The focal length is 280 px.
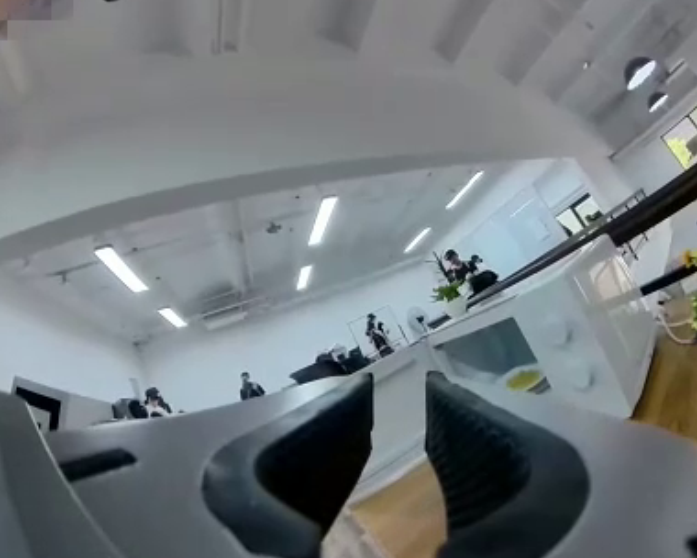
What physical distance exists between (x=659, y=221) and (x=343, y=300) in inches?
224.55

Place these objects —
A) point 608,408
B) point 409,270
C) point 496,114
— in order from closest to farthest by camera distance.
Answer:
point 608,408, point 496,114, point 409,270

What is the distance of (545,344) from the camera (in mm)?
367

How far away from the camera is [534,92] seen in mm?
3154

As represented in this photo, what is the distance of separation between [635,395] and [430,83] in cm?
313.1

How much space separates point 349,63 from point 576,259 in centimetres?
266.4

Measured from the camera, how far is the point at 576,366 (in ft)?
1.046

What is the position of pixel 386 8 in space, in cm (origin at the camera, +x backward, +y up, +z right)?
(-187.4, 254.7, 24.3)

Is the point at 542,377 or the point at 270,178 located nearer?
the point at 542,377

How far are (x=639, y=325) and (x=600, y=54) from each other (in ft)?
17.127

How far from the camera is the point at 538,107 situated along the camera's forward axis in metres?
3.171

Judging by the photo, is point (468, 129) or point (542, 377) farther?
point (468, 129)

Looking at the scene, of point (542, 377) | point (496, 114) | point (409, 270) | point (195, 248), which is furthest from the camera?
point (409, 270)

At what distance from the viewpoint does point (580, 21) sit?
1872 mm

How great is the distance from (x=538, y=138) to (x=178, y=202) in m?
3.919

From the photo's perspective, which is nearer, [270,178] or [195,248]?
[270,178]

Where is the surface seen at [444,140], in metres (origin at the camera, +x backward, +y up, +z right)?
(-2.102, 1.204, 0.815)

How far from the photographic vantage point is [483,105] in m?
2.579

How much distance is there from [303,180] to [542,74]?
161.92 inches

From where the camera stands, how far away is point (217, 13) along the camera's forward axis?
4.522ft

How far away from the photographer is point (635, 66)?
4.881 feet

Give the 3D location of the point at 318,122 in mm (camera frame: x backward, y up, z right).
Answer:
(-1743, 1074, -242)

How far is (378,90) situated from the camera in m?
2.073
